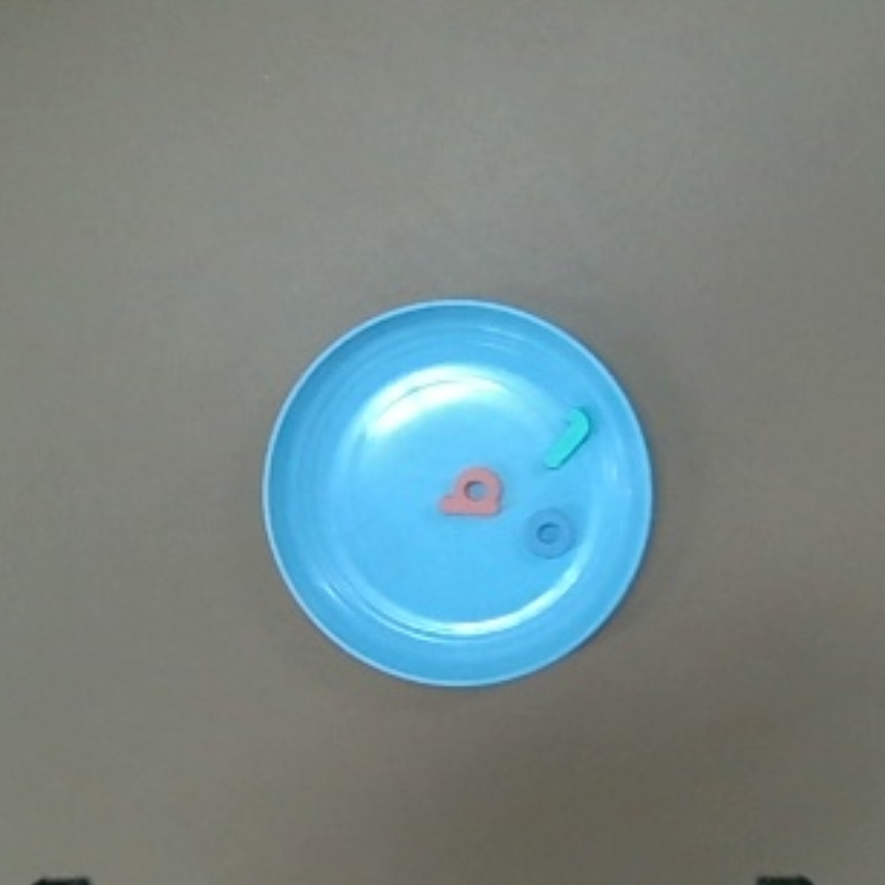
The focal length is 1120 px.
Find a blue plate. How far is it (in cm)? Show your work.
Position in the image: (376, 598)
Opposite edges: (263, 494), (652, 494)
Span in pixels = 652 - 263 = 389 px
Actual span ≈ 19.8 cm
Depth = focal length × actual span / span in pixels = 1120 × 19.8 / 389 = 57.0 cm
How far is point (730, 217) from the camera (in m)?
0.576
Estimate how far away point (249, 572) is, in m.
0.595
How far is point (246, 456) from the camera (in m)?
0.591
